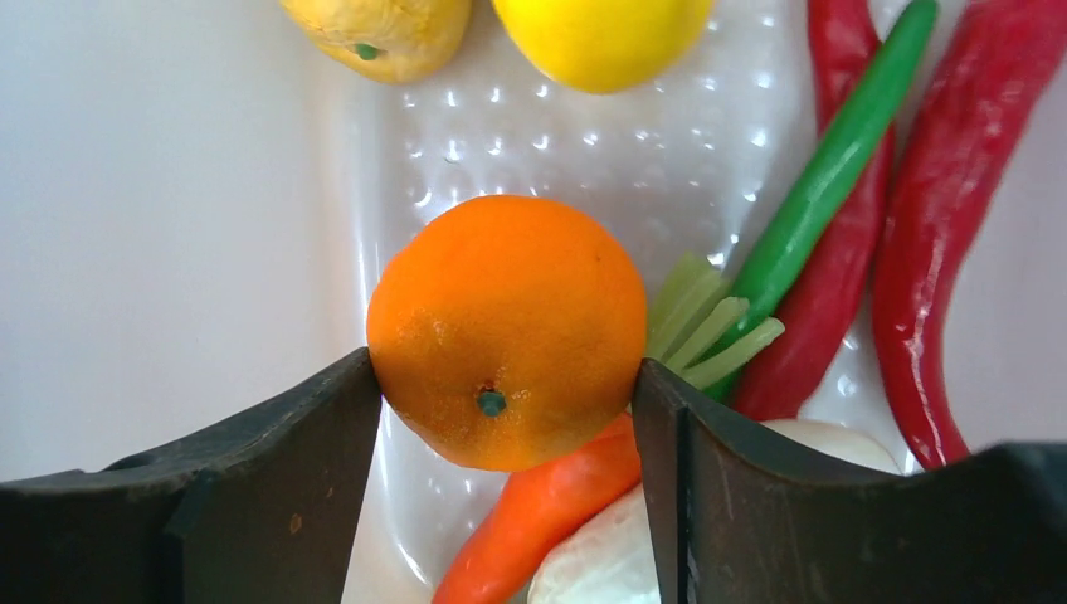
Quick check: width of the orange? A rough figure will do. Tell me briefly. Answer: Something like 7 cm.
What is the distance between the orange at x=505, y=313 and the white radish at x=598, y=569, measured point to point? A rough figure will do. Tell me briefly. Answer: Best guess: 9 cm.
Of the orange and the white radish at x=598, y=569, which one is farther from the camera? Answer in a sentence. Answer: My answer is the white radish.
